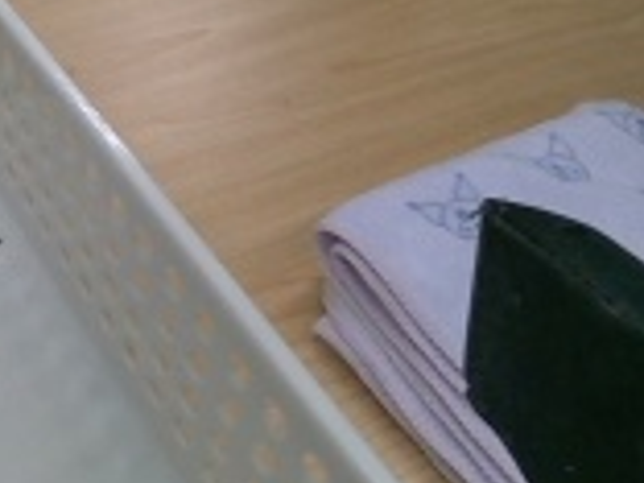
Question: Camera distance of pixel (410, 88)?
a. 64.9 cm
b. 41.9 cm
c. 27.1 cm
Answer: b.

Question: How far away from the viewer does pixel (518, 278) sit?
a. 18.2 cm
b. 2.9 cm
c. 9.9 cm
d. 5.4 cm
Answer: c.

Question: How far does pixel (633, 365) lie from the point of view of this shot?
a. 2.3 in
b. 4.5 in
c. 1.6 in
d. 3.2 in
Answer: d.

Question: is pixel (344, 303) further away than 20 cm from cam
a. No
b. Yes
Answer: b.

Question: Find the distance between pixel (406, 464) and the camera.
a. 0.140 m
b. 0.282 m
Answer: b.

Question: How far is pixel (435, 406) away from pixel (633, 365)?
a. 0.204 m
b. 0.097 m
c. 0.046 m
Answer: a.

